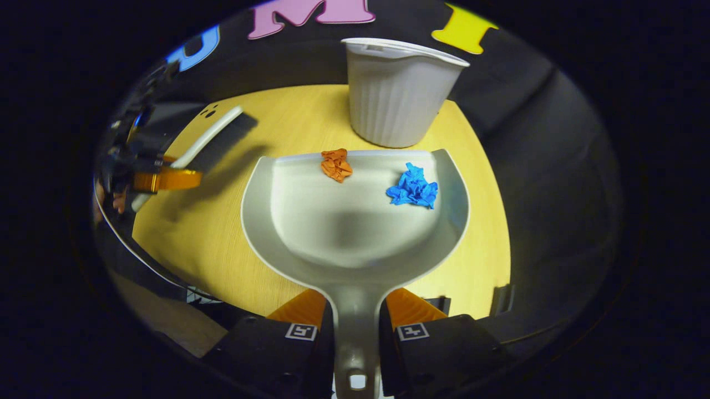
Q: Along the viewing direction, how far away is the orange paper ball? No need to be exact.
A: Estimated at 18cm.
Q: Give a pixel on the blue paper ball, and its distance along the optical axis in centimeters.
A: (412, 187), 17cm
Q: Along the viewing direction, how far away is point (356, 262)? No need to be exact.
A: 15cm, roughly.
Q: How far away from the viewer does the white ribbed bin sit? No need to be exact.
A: The white ribbed bin sits about 20cm away.
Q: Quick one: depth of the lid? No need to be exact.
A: I don't see the lid anywhere in the frame.
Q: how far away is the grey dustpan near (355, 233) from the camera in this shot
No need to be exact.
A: It's about 16cm away.
